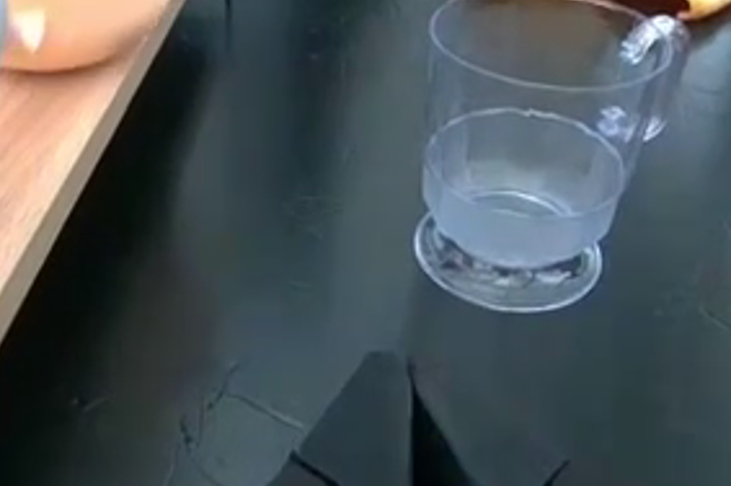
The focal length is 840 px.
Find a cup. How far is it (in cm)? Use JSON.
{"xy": [556, 65], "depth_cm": 27.5}
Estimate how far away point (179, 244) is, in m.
0.298
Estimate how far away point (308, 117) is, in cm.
37.2
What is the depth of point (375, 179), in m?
0.337
